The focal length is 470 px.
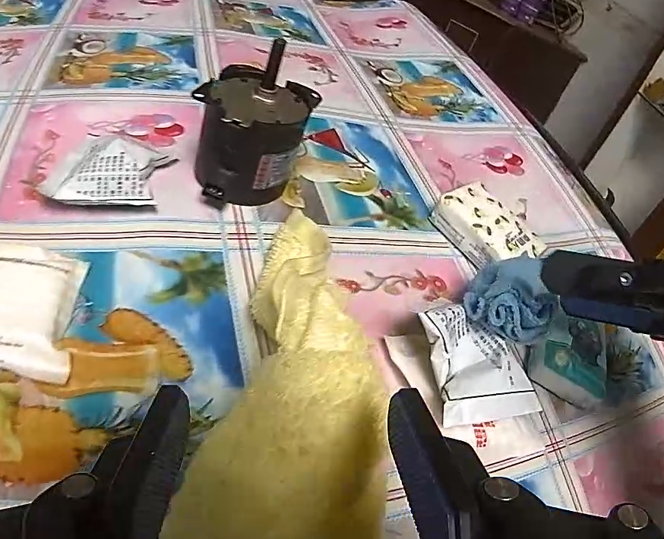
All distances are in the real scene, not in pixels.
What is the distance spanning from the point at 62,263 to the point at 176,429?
134 millimetres

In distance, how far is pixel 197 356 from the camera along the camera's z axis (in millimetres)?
195

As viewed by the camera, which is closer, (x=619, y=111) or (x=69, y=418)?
(x=69, y=418)

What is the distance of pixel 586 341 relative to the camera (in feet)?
0.835

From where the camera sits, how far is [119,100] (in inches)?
11.81

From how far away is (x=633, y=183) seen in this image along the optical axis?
1.231m

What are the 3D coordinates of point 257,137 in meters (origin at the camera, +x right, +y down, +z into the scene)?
(-0.037, -0.068, 0.231)

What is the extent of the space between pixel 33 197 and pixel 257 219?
130 mm

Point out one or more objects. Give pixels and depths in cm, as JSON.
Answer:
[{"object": "yellow towel", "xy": [284, 474], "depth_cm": 11.5}]

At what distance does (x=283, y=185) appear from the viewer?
27.5cm

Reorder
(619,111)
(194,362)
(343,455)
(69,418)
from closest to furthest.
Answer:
1. (343,455)
2. (69,418)
3. (194,362)
4. (619,111)

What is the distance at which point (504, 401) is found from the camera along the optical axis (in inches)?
7.88

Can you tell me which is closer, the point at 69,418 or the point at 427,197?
the point at 69,418

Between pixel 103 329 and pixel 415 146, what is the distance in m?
0.291

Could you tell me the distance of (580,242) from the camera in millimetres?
352

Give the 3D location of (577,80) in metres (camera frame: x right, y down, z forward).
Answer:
(0.930, -0.704, 1.483)

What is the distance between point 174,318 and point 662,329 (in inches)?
10.00

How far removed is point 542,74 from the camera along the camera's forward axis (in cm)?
144.4
